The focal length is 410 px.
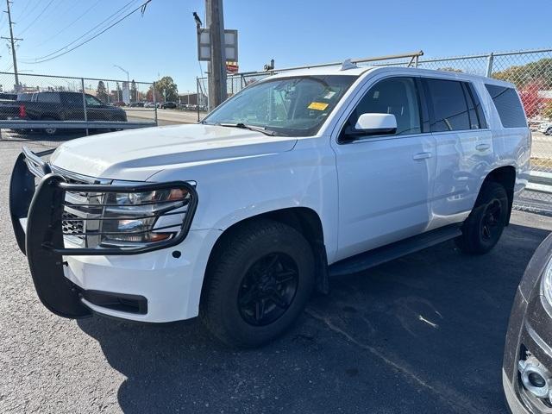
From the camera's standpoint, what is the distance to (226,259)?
2506mm

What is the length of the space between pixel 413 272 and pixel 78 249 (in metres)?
3.32

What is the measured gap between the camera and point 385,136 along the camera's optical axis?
3.41m

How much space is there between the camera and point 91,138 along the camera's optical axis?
3154 millimetres

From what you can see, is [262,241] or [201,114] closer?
[262,241]

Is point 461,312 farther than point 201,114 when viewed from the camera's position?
No

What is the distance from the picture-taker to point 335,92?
3.27 metres

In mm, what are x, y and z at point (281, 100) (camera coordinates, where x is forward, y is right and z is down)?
(3641, 50, -941)

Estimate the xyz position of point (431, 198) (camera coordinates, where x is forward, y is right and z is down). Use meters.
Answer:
(3.85, 1.46, -0.08)

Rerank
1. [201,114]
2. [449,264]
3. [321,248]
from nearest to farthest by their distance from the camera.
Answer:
[321,248], [449,264], [201,114]

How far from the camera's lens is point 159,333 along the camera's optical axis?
10.0ft

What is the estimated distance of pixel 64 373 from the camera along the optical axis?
259 centimetres

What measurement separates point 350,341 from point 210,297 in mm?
1168

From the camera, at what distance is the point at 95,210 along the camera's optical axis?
89.4 inches

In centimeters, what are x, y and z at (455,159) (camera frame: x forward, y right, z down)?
(399, 174, -45)

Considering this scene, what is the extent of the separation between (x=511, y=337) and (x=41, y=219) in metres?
2.48

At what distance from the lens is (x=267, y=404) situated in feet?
7.88

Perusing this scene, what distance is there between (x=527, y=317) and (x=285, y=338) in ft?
5.45

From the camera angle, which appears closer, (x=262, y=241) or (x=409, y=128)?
(x=262, y=241)

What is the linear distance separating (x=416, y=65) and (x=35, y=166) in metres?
6.64

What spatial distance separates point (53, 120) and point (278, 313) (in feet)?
51.0

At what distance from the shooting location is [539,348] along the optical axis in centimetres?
175

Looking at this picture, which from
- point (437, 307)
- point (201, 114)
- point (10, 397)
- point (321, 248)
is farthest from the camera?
point (201, 114)
